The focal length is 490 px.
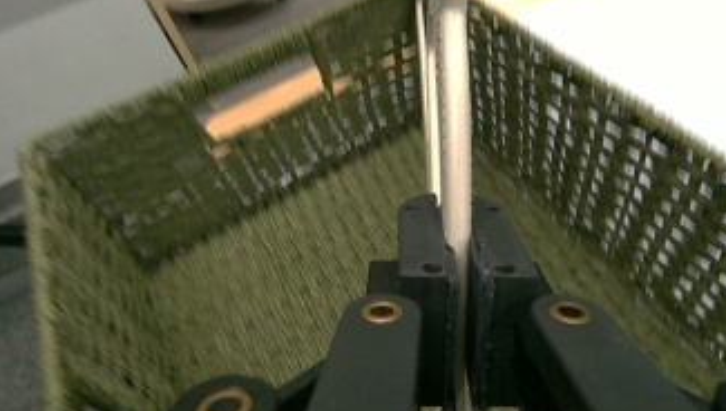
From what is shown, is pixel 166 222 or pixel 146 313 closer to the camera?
pixel 146 313

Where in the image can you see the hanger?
(456, 164)

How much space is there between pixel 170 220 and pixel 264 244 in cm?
6.4

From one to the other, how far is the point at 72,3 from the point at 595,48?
1.21 metres

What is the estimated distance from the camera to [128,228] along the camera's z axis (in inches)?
12.81

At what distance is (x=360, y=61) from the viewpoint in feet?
1.08

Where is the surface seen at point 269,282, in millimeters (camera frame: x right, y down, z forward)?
(-61, 51, 325)

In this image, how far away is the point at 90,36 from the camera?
48.53 inches

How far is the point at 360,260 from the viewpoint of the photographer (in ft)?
1.05

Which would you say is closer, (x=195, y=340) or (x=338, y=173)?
(x=195, y=340)

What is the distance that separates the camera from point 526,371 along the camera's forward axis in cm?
7.6

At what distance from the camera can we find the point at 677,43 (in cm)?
39.4

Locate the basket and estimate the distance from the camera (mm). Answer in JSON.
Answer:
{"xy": [202, 275], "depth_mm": 336}

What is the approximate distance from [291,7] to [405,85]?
5.261 feet

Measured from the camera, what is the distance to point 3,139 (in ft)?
4.20

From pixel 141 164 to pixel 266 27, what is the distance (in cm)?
158.1

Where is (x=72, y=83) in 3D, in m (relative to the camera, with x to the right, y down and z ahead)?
(-0.733, -0.309, 1.279)

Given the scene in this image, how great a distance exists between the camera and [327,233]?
0.34 meters

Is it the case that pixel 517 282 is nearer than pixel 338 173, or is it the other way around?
pixel 517 282
